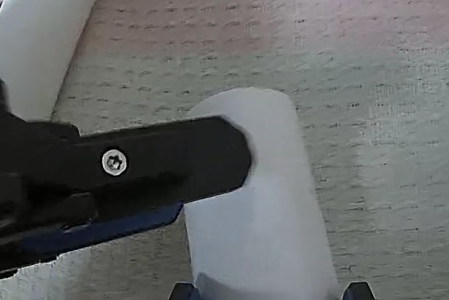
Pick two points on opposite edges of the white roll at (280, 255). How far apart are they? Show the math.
Physical size ≈ 3.7 cm
Endpoints: (193, 268), (328, 248)
Apparent size = √((328 - 193)² + (268 - 248)²) = 136 px
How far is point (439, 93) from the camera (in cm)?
15.8
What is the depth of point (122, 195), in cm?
9.0
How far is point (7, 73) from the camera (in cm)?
16.0
